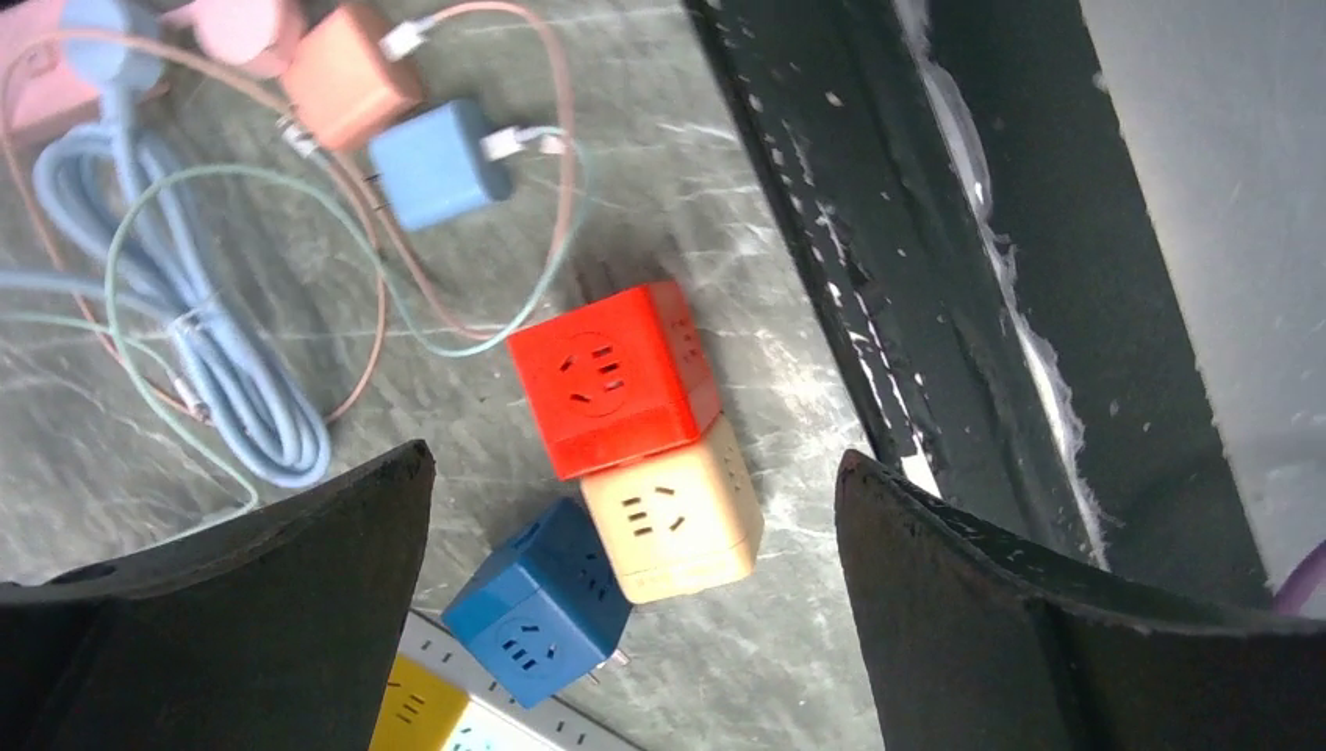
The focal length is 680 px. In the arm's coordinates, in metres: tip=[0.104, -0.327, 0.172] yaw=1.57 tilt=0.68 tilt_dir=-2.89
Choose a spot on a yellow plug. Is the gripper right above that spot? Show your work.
Yellow plug: at (674, 504)
Going straight down, the gripper lands at: (719, 341)
Gap right in the picture ≈ -0.009 m
Gap up in the picture ≈ -0.054 m
Picture right, in the arm's axes = (cos(yaw), sin(yaw)) = (cos(1.57), sin(1.57)) = (0.001, 1.000)
Picture up, in the arm's axes = (-sin(yaw), cos(yaw)) = (-1.000, 0.001)
Move = gap right × picture right + gap up × picture up = -0.009 × (0.001, 1.000) + (-0.054) × (-1.000, 0.001) = (0.054, -0.009) m
New position = tip + move = (0.104, -0.327) + (0.054, -0.009) = (0.158, -0.336) m
Length of the move = √(0.054² + (-0.009)²) = 0.055 m
Lined up (within 0.02 m)? 0.055 ≥ 0.02, so no
